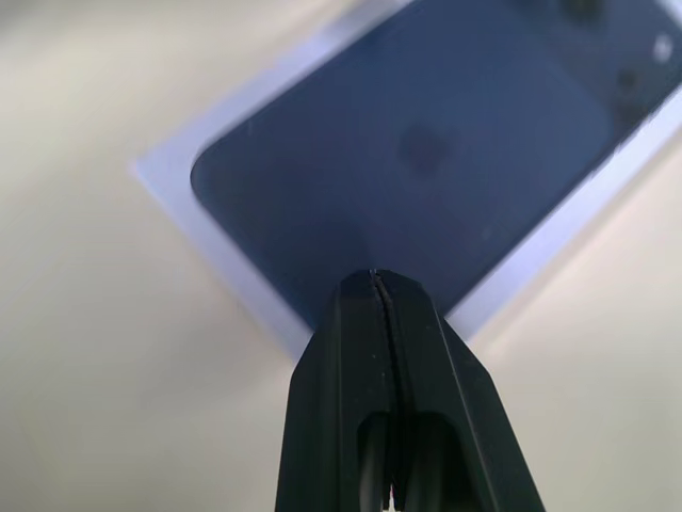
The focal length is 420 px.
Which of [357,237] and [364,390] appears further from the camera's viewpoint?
[357,237]

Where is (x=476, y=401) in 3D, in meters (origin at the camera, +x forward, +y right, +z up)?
(0.060, 0.020, -0.021)

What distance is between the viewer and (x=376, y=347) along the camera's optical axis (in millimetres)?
65

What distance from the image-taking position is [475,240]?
0.11 metres

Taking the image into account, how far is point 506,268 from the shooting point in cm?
11.9

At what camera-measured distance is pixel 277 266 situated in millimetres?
104

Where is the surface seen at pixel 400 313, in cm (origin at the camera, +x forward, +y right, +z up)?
(7.1, 1.1, -1.0)

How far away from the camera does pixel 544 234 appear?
0.12 metres

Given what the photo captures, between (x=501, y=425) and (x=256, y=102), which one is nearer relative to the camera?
(x=501, y=425)

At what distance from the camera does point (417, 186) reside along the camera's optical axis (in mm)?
106

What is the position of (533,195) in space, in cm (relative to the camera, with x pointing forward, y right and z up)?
(12.2, 5.8, 1.8)

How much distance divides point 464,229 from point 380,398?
6.4 centimetres

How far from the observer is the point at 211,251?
0.11m

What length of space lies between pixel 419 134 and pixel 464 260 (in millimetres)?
35

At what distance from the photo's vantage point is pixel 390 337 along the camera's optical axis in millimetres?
68

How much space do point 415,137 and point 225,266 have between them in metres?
0.06

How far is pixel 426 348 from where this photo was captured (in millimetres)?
65

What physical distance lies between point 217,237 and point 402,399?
6.7 centimetres
